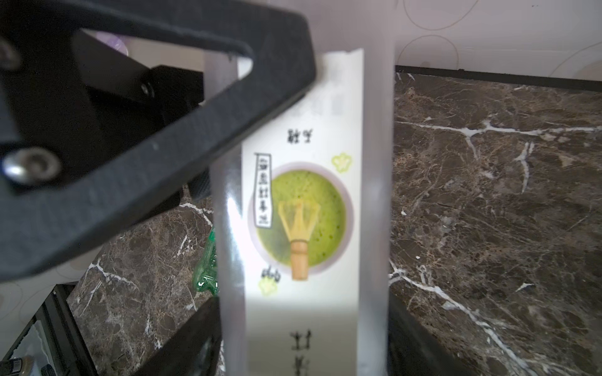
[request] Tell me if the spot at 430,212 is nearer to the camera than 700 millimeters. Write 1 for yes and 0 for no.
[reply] 1
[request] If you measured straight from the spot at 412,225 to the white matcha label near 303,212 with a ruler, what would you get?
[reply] It's about 280 millimeters.
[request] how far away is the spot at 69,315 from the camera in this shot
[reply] That's 447 millimeters.
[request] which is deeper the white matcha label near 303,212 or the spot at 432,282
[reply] It's the spot at 432,282.
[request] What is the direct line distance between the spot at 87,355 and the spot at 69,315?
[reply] 115 millimeters or so.
